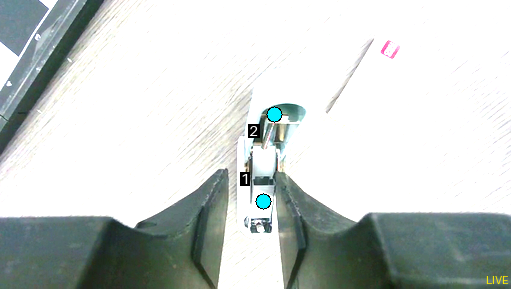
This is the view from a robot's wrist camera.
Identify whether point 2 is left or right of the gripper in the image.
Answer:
right
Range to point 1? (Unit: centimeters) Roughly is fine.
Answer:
15
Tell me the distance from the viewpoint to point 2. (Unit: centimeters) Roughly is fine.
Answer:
11
